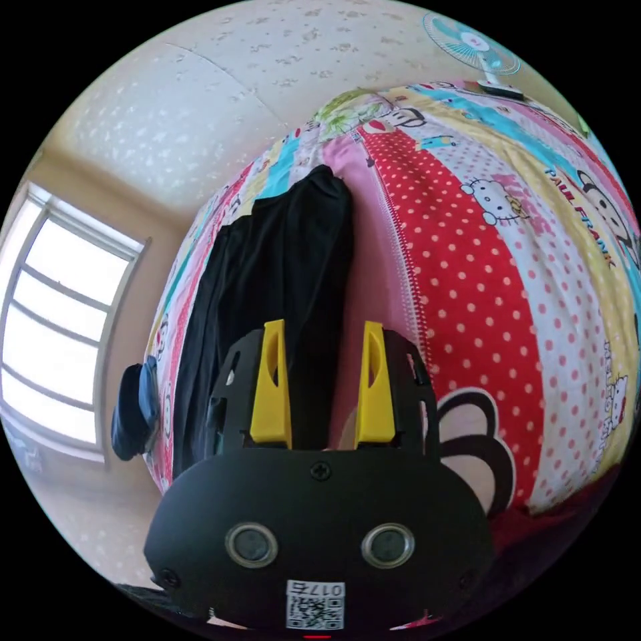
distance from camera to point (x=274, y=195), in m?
Its depth is about 0.420 meters.

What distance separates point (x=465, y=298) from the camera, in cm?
Point (x=465, y=298) sits about 13.7 centimeters away.

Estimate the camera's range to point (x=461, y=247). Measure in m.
It's roughly 0.147 meters from the lens.

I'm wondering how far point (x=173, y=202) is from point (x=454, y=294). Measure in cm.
I get 181.8 centimeters.

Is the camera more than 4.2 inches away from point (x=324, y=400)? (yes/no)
yes

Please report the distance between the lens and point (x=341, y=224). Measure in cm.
Close to 22.2 centimeters.

